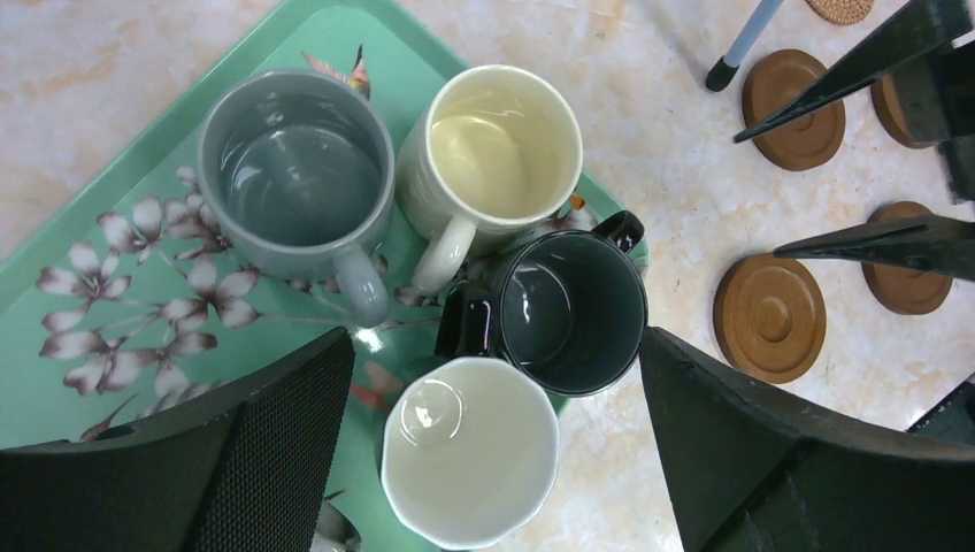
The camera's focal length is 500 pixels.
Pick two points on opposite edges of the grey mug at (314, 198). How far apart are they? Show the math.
Physical size ≈ 8.3 cm
Endpoints: (205, 198), (392, 198)
Size in pixels = 392 − 205 = 187 px
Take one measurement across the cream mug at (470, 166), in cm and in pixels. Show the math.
Physical size ≈ 11.6 cm
Endpoints: (405, 212), (565, 102)
Size in pixels = √((565 − 405)² + (212 − 102)²) = 194 px
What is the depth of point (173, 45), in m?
0.30
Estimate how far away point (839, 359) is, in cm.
44.4
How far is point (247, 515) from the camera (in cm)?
8.6
